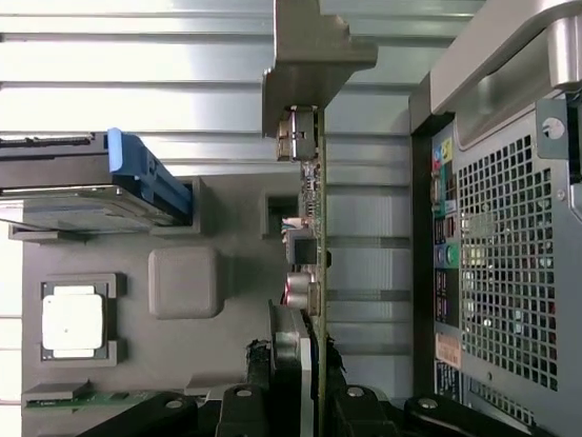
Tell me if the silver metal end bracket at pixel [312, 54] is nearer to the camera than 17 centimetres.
yes

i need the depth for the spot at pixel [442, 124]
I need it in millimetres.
285

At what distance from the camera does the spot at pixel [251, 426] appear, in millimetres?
87

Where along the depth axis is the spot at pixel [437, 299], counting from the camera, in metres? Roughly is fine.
0.29

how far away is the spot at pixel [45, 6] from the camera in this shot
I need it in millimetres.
330

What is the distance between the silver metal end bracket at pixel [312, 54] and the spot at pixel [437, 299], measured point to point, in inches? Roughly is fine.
9

